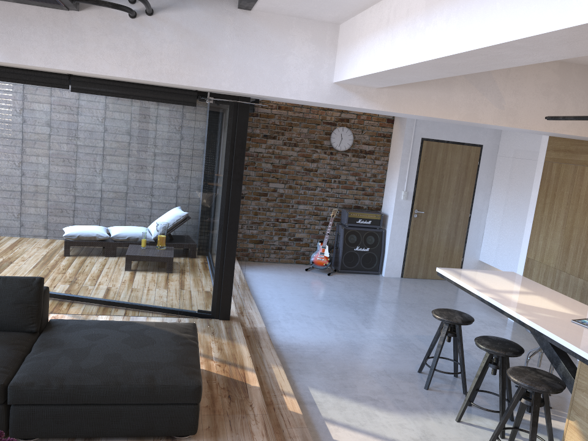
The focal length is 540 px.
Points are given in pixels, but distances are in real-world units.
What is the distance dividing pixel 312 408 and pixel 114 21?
10.4 ft

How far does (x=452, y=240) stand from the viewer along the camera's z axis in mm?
8337

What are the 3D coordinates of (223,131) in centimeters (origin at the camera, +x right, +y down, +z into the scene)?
(-62, -79, 485)

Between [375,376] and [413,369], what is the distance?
444mm

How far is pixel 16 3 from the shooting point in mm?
3826

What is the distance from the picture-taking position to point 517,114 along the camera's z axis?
15.6 feet

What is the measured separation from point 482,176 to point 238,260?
3930 millimetres

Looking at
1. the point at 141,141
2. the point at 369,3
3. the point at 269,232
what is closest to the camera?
the point at 369,3

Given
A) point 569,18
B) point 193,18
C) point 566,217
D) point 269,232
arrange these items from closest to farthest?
point 569,18 < point 193,18 < point 566,217 < point 269,232

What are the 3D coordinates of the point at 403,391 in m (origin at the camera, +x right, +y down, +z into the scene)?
(0.91, 1.41, 4.46)

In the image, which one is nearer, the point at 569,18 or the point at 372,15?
the point at 569,18

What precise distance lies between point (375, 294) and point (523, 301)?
10.2 feet

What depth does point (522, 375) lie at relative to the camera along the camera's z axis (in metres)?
3.46

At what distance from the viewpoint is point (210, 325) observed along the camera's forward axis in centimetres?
491

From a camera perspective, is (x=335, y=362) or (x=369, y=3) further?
(x=335, y=362)

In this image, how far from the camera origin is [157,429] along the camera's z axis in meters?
3.04

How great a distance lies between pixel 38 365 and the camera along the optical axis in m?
3.04

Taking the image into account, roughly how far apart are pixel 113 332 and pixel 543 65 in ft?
13.5

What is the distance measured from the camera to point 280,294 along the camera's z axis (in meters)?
6.76

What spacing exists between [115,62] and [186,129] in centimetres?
98

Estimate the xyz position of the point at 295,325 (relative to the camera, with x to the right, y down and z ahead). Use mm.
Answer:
(16, 1111, 5721)

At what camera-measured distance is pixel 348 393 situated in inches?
170

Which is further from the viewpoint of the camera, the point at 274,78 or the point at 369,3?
the point at 274,78
